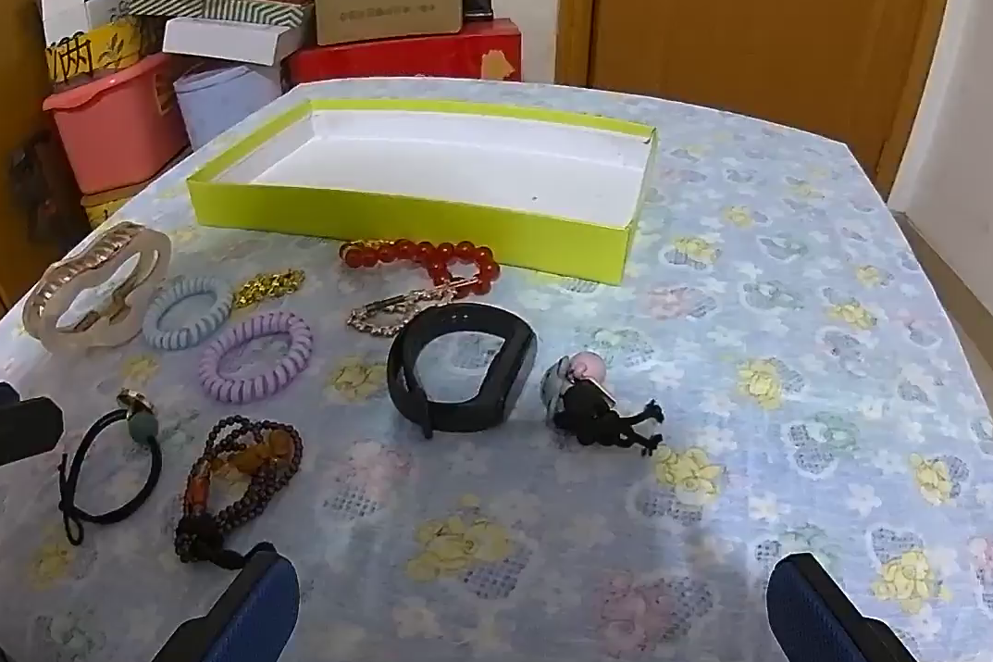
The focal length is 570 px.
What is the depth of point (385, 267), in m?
0.284
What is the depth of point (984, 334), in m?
1.033
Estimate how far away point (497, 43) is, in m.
0.828
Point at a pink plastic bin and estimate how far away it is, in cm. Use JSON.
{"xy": [117, 126], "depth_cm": 68.1}
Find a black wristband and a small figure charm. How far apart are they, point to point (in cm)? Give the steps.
Black wristband: at (503, 381), depth ≈ 21.1 cm
Small figure charm: at (576, 398), depth ≈ 20.5 cm
Offset across the image ≈ 2.7 cm
Depth offset = 21.1 - 20.5 = 0.6 cm
Total distance = √(offset across the image² + depth offset²) = √(2.7² + 0.6²) = 2.8 cm
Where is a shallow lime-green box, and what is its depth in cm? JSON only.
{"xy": [550, 189], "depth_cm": 34.4}
